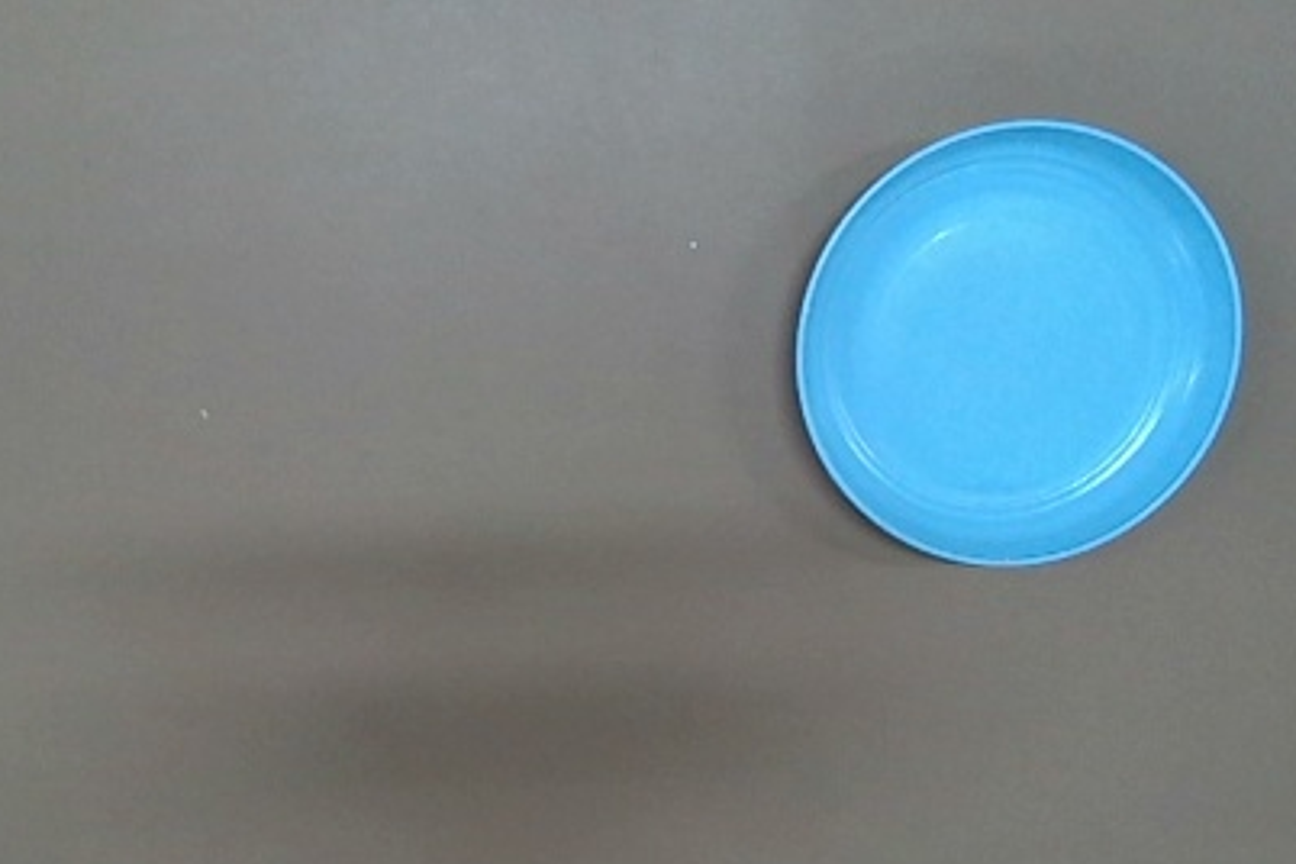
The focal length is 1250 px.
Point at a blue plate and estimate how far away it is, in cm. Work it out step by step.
Location: (1020, 314)
Edges: (797, 341), (1239, 341)
Apparent size = 1239 - 797 = 442 px
Physical size ~ 19.4 cm
Depth = focal length * physical size / apparent size = 1250 * 19.4 / 442 = 54.9 cm
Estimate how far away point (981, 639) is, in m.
0.598
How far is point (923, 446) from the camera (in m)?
0.575
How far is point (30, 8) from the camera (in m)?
0.550
